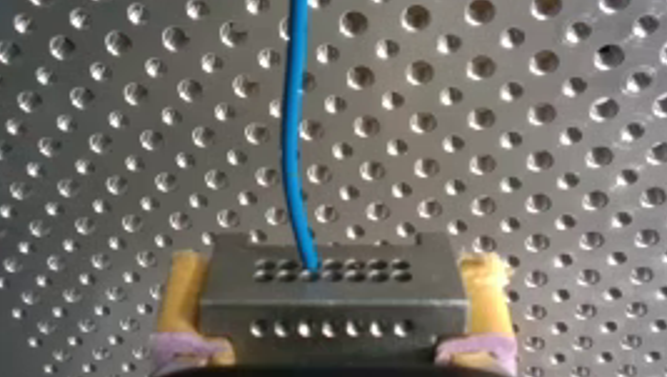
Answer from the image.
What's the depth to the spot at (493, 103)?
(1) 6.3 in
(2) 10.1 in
(2) 10.1 in

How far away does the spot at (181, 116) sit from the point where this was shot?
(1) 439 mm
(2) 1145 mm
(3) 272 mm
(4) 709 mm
(3) 272 mm

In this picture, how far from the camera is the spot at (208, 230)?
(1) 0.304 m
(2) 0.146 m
(1) 0.304 m

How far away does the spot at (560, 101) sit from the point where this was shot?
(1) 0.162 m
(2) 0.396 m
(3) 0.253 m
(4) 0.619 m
(3) 0.253 m

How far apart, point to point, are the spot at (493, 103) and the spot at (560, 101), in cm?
2.2 cm

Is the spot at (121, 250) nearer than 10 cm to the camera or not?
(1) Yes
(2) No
(2) No

